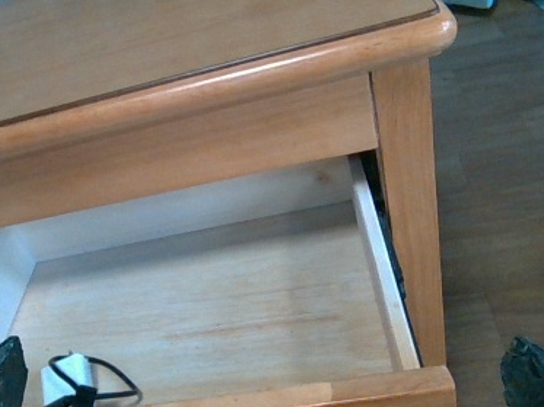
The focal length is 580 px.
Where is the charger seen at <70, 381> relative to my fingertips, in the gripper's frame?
Left: 106 mm, then down: 240 mm, then forward: 228 mm.

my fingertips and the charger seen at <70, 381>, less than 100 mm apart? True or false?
False.

